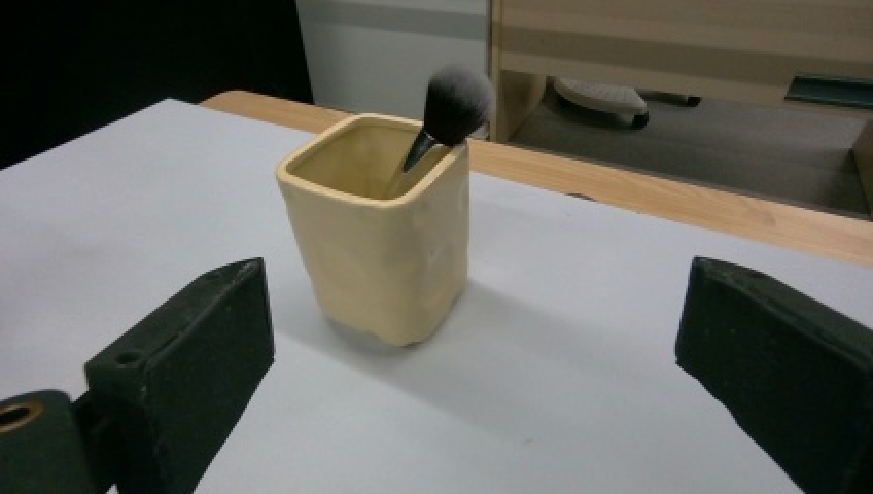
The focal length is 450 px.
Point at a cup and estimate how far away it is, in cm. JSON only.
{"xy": [375, 243], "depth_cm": 20.9}
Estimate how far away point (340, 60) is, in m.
1.698
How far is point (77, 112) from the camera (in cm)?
108.4
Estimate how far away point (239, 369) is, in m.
0.070
